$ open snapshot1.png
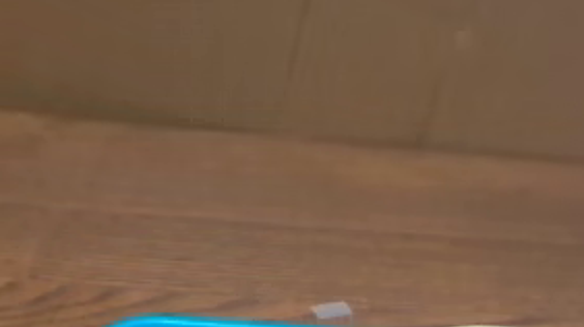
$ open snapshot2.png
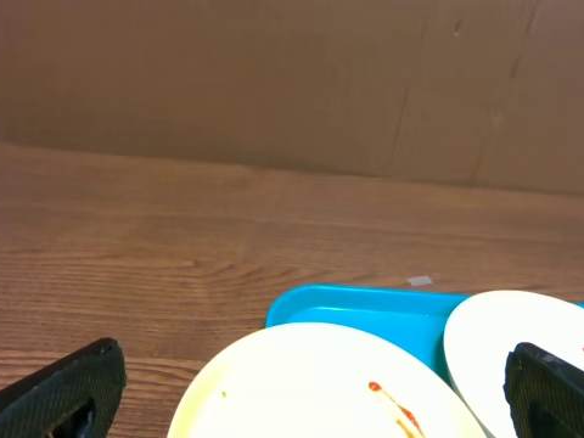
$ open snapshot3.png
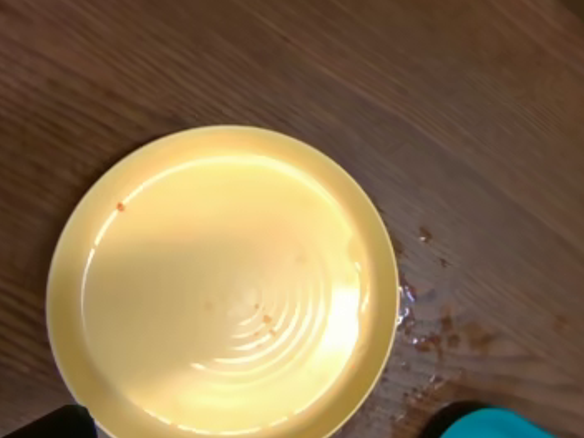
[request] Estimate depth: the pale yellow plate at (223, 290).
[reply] 313 mm.
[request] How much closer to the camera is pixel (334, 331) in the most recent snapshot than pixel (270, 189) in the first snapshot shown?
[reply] 222 mm.
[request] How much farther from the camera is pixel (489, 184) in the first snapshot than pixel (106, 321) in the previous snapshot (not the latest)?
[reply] 317 mm.
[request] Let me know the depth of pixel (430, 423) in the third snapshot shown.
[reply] 346 mm.
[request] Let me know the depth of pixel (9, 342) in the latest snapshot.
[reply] 293 mm.
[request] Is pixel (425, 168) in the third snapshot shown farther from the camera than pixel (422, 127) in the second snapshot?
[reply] Nope.
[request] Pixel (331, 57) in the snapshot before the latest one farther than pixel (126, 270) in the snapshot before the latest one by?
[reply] 156 mm.
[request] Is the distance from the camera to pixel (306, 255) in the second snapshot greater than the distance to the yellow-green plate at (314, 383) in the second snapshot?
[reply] Yep.
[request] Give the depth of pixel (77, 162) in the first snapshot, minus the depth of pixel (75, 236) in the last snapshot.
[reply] 228 mm.
